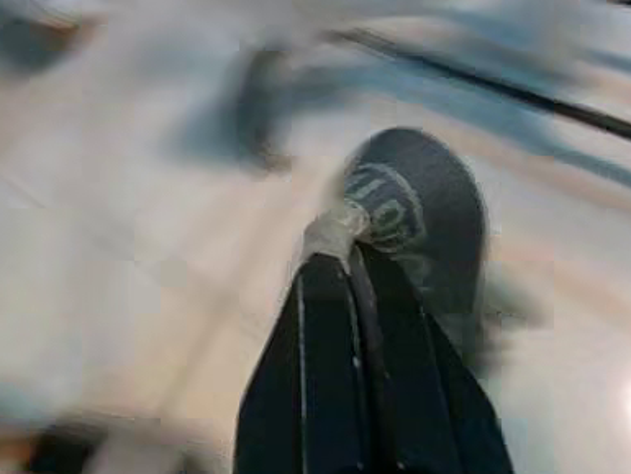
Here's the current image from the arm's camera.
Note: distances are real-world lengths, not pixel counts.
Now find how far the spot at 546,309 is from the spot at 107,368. 53.2cm.
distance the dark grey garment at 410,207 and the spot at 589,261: 57.0cm.
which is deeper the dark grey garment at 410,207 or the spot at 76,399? The spot at 76,399.
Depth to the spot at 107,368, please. 84.4cm.
